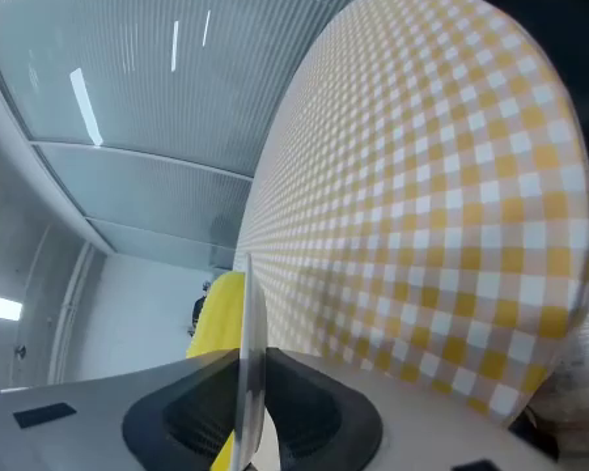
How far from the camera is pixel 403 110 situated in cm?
13.3

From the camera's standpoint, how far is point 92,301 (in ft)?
6.099

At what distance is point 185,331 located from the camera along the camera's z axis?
2.313 metres

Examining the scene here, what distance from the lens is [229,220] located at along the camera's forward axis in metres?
1.569

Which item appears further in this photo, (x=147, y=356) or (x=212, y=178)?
(x=147, y=356)

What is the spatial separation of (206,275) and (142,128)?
234.9cm

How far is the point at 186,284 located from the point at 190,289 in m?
0.100

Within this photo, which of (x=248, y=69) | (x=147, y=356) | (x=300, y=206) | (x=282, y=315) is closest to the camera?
(x=282, y=315)

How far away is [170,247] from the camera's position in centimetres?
205.9

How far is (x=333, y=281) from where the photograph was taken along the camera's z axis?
17.3cm

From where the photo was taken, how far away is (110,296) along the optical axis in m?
2.019

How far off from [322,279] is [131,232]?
236.5cm

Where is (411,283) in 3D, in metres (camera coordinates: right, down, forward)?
(0.066, 0.025, 0.104)

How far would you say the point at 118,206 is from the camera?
1313mm

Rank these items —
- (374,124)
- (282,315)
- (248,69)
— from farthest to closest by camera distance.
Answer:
(248,69), (282,315), (374,124)

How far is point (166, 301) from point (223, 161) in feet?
7.781

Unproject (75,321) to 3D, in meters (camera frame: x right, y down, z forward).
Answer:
(-3.122, 1.214, 1.622)

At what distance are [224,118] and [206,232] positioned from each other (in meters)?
1.176

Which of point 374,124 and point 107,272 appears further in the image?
point 107,272

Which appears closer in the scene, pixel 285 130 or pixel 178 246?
pixel 285 130

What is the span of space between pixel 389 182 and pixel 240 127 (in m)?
0.931

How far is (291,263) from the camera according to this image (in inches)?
10.65

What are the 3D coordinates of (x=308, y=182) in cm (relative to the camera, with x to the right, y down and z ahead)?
(2.0, -7.5, 28.2)
